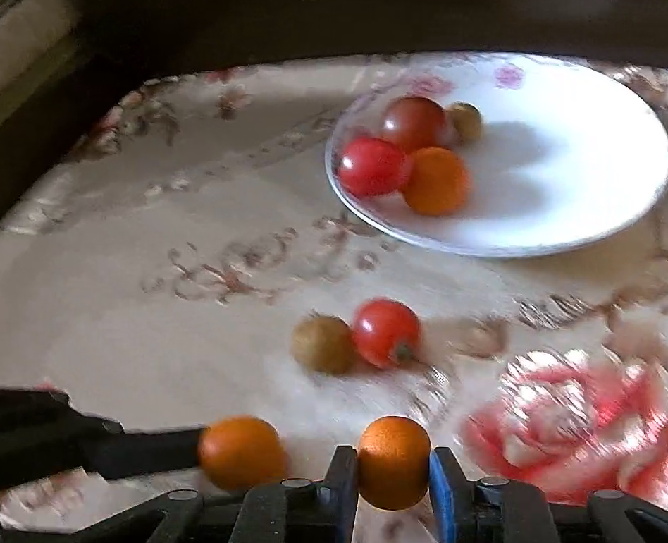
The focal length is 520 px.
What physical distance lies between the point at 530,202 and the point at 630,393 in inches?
4.57

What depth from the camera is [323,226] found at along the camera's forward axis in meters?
0.29

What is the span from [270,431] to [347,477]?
0.277 ft

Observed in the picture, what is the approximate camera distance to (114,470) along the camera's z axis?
174 millimetres

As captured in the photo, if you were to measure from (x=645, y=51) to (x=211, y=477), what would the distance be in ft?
1.23

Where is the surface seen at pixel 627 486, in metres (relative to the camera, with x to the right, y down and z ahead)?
(0.107, 0.078, 0.157)

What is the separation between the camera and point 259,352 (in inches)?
9.65

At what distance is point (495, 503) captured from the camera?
9.2 cm

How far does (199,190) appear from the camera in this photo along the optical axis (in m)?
0.34

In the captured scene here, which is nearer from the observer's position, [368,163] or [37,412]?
[37,412]

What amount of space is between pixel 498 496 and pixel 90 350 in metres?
0.25

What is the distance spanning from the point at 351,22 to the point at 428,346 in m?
0.27

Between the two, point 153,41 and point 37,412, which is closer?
point 37,412

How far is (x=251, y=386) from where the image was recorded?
0.765 ft

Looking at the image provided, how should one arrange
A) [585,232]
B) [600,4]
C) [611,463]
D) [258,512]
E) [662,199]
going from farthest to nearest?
[600,4], [662,199], [585,232], [611,463], [258,512]

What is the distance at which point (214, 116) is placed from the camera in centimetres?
40.5

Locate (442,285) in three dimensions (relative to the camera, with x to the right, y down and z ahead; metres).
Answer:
(0.051, 0.007, 0.245)

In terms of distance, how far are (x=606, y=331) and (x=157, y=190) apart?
0.30m

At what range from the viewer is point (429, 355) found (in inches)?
8.69

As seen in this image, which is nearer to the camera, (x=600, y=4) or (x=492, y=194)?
(x=492, y=194)

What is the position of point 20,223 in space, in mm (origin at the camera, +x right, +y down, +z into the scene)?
(-253, -45, 365)

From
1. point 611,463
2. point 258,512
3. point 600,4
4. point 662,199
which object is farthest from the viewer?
point 600,4

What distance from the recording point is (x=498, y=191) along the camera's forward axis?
0.882 feet
